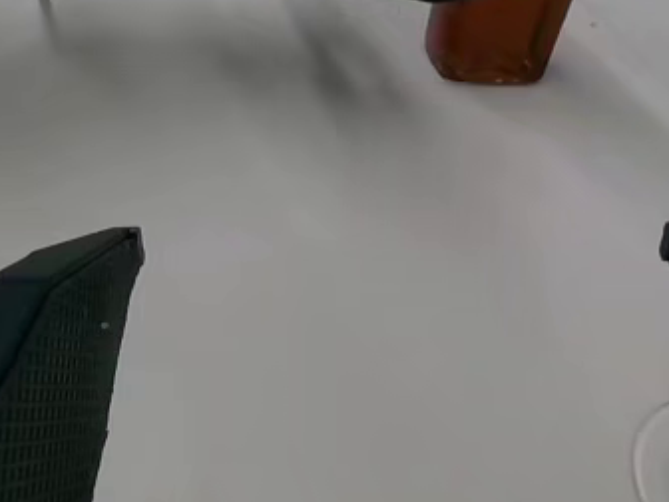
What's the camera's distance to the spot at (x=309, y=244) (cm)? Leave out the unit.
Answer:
26.9
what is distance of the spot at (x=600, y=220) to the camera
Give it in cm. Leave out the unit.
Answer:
30.1
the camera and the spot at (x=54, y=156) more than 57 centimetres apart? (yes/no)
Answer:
No
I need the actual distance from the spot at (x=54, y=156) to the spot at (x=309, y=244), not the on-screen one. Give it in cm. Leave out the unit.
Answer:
10.0
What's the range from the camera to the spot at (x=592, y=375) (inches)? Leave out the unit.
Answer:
9.7
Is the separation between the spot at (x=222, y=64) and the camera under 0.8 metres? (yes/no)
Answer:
Yes
